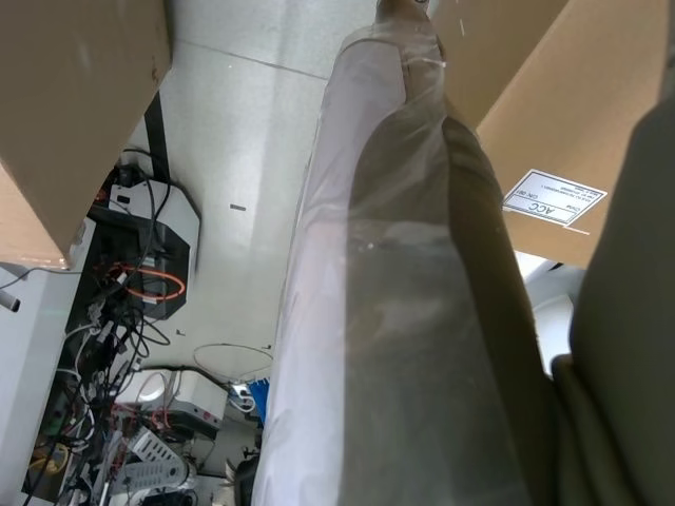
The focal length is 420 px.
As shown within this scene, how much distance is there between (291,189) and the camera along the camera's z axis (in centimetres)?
109.0
